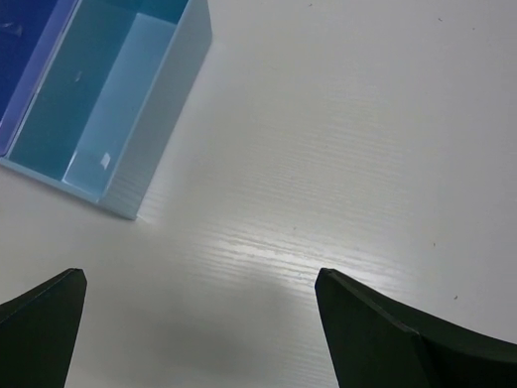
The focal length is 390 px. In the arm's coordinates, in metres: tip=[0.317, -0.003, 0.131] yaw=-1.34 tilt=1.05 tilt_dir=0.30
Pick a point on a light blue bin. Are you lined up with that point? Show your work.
Light blue bin: at (142, 79)
Going straight down, the gripper lands at: (227, 288)
Error right in the image: about -0.065 m
Error up in the image: about 0.169 m
Image right, in the arm's axes = (cos(yaw), sin(yaw)) = (cos(-1.34), sin(-1.34)) = (0.229, -0.973)
Image up, in the arm's axes = (-sin(yaw), cos(yaw)) = (0.973, 0.229)
Move = error right * image right + error up * image up = -0.065 * (0.229, -0.973) + 0.169 * (0.973, 0.229) = (0.150, 0.102) m
Goal = tip + move = (0.317, -0.003) + (0.150, 0.102) = (0.467, 0.099) m
Length of the move = sqrt(0.150^2 + 0.102^2) = 0.181 m
Lined up (within 0.02 m)? 0.181 >= 0.02, so no
